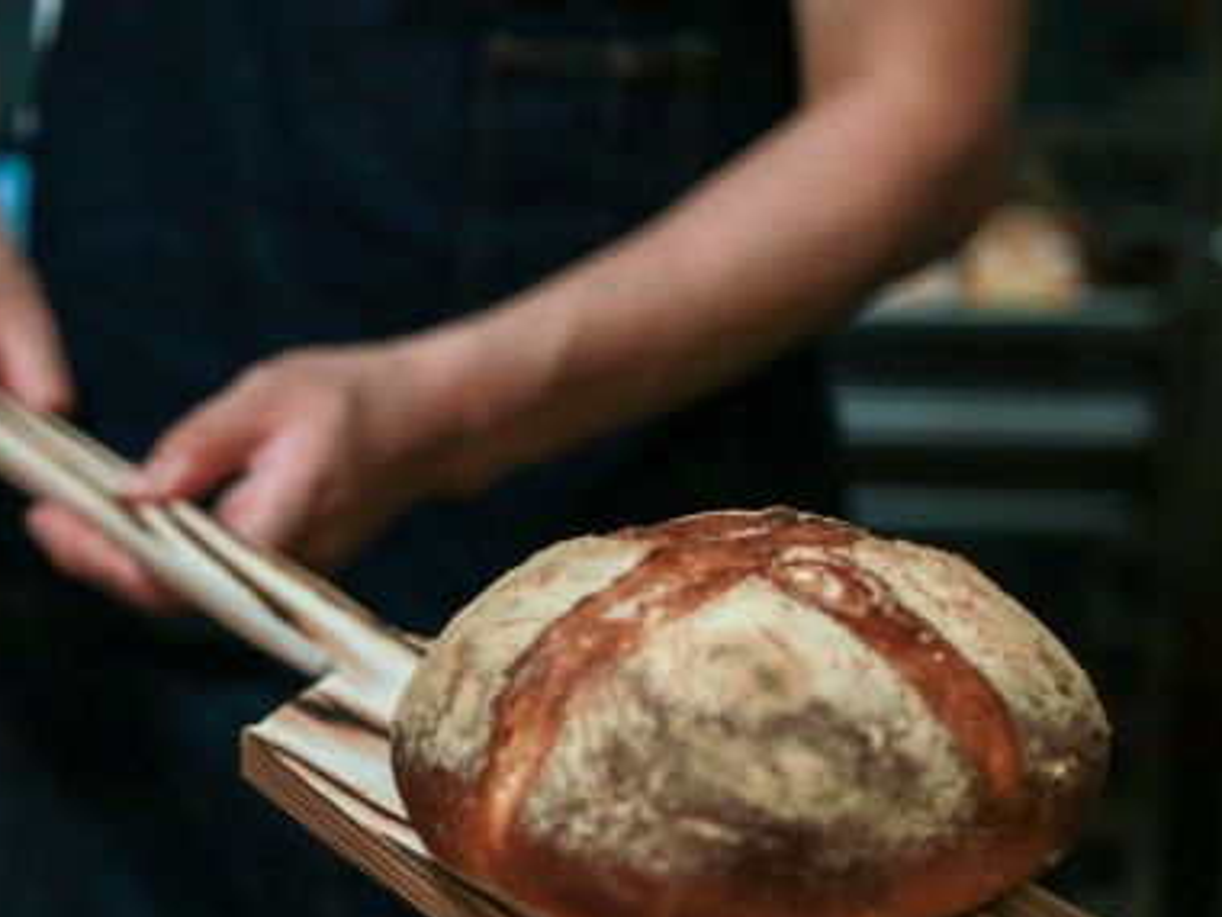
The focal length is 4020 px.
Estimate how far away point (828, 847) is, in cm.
135.1
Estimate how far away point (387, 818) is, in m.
1.462
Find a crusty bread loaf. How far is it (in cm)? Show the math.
Position in the image: (744, 741)
Edge pixels: (397, 741), (1104, 741)
Span in the image = 1104 − 397 = 707 px
Physical span ≈ 24.3 cm
Depth = focal length × physical span / span in the image = 4020 × 24.3 / 707 = 138.2 cm
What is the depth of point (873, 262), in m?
1.977
